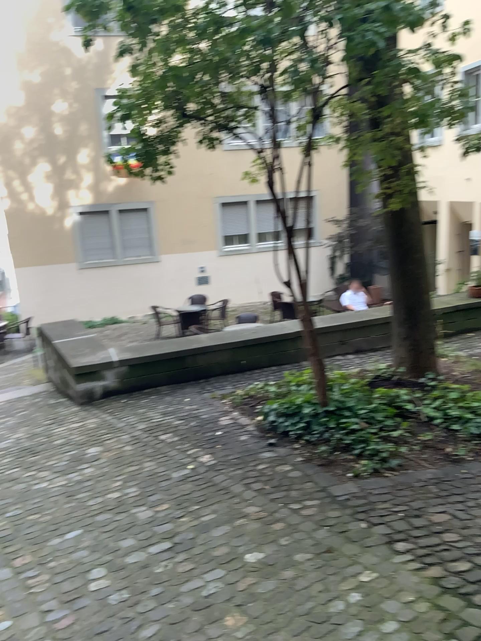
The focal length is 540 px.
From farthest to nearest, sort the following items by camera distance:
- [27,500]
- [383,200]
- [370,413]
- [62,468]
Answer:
[383,200], [370,413], [62,468], [27,500]

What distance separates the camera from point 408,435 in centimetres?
373

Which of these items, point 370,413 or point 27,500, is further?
point 370,413

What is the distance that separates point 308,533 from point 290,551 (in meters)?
0.17

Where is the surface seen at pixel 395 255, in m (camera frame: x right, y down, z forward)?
(1.35, -0.50, 4.61)

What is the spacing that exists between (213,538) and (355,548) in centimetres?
70

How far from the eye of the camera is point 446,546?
2479mm

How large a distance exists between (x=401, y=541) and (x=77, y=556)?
1.57 metres

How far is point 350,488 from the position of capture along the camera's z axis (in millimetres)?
3109

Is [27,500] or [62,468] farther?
[62,468]

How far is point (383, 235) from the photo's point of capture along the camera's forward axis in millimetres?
4676

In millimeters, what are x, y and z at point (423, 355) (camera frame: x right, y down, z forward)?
(1648, 377, 4793)

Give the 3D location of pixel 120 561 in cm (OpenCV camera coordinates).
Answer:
(-57, 118, 256)

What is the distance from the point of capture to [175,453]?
385cm

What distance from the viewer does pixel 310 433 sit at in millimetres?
3898

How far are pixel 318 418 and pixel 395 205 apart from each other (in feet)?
6.26

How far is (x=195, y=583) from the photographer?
234 cm

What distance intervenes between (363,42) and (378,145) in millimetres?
1352

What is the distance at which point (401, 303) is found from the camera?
4641 millimetres

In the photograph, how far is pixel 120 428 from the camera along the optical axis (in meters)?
4.52

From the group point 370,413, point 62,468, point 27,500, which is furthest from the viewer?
point 370,413

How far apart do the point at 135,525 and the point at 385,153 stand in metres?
3.10
